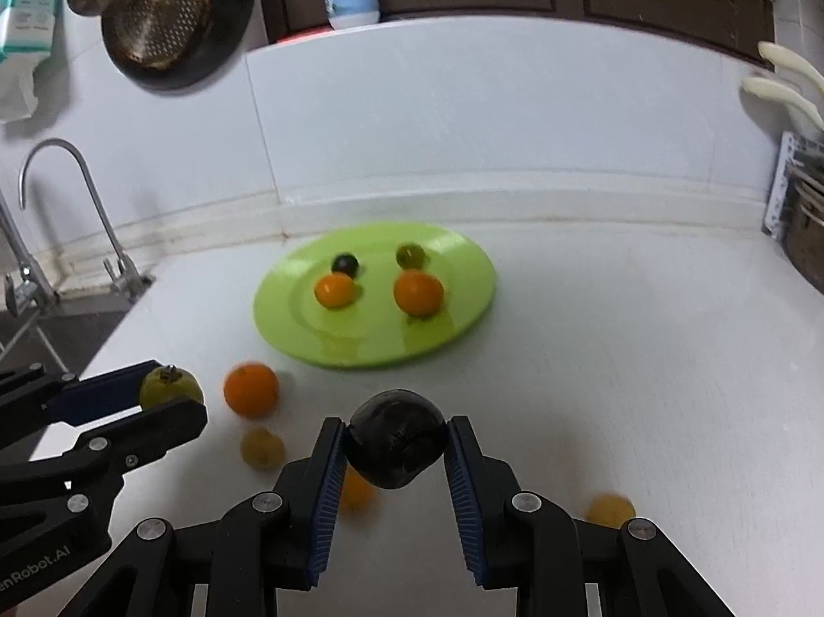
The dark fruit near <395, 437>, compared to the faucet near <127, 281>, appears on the right side in the image.
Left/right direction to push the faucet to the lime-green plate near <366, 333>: right.
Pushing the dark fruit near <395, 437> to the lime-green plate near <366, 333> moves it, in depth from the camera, farther
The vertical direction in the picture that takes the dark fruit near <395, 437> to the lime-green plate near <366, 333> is up.
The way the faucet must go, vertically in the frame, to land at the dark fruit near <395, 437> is down.
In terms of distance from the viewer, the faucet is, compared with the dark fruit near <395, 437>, farther.
